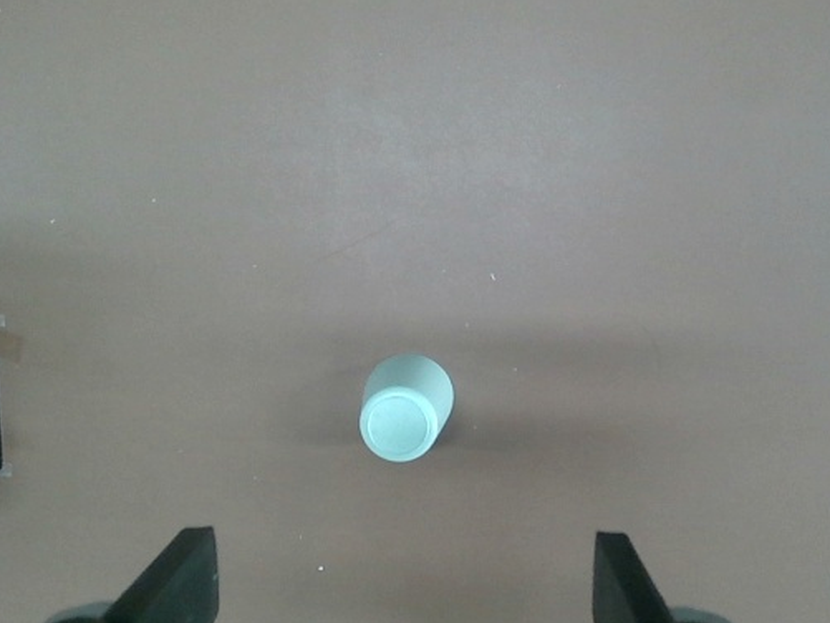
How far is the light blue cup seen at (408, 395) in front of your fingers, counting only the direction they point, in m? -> ~0.287 meters
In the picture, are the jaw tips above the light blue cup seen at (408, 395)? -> no
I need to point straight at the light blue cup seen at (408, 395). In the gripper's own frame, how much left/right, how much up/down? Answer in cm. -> 1.9 centimeters to the left, 3.1 centimeters down
